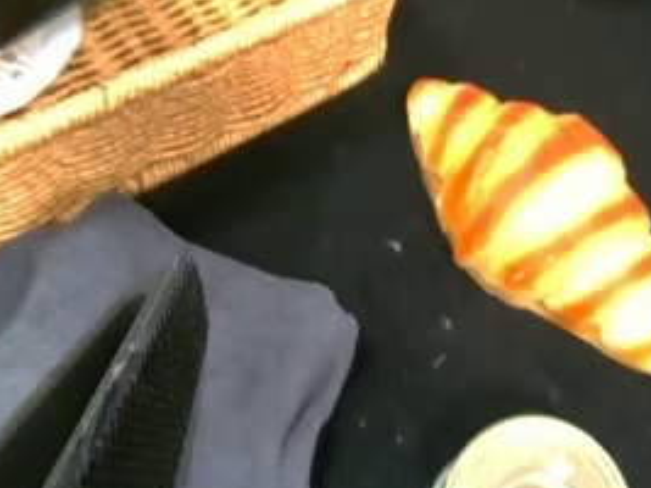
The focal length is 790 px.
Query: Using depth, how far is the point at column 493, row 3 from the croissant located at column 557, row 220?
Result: They're about 142 mm apart.
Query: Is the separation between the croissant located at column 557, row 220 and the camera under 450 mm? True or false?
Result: True
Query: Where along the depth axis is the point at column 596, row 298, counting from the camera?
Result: I'd estimate 291 mm.
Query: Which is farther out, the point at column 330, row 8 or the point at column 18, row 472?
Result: The point at column 330, row 8.
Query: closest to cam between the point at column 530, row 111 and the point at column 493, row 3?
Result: It looks like the point at column 530, row 111 is nearer.
